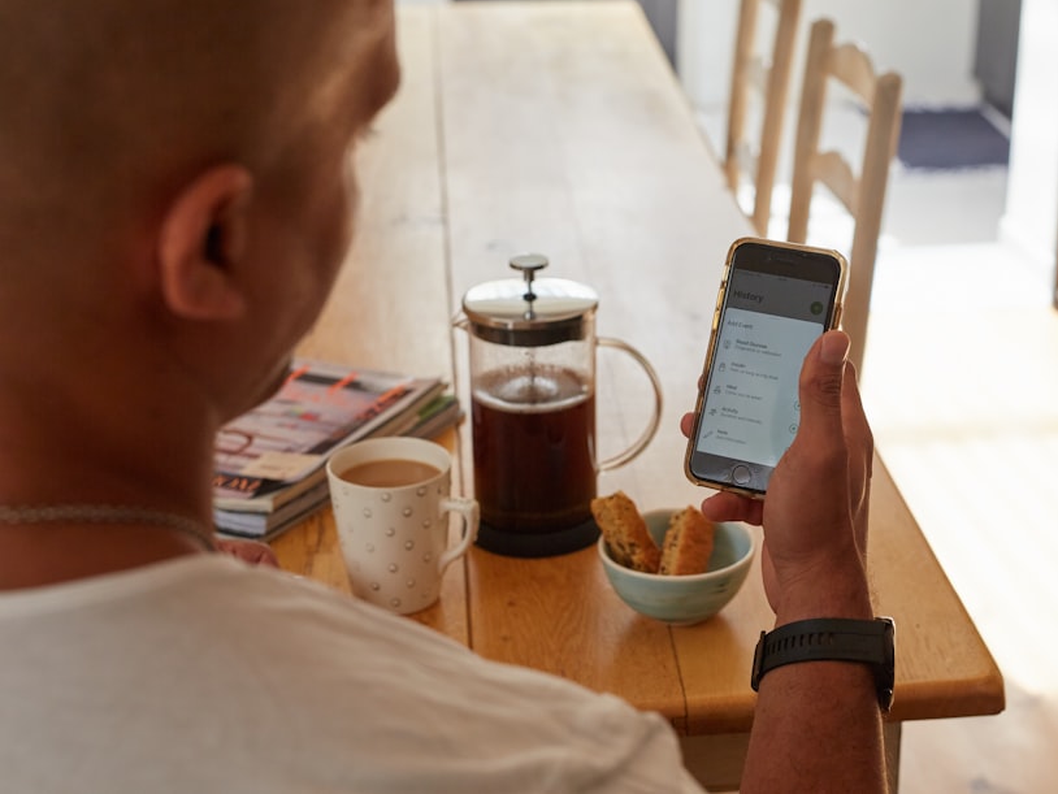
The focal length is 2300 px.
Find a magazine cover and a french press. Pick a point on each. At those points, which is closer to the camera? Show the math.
Magazine cover: pixel (308, 425), depth: about 154.1 cm
French press: pixel (537, 411), depth: about 139.8 cm
Depths: 139.8 < 154.1
Closer to the camera: french press
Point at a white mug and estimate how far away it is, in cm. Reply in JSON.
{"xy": [398, 519], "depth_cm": 133.8}
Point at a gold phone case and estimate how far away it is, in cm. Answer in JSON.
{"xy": [718, 324], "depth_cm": 135.4}
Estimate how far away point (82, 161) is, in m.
0.890
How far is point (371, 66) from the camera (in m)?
0.971
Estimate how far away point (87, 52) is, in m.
0.883
